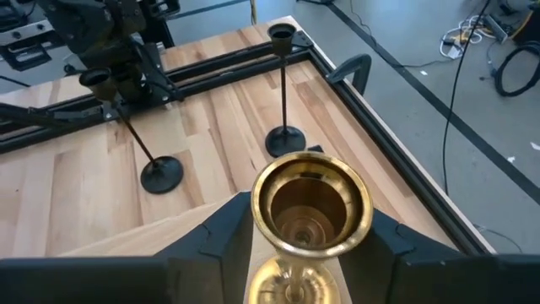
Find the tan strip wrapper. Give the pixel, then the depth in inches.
no tan strip wrapper in view

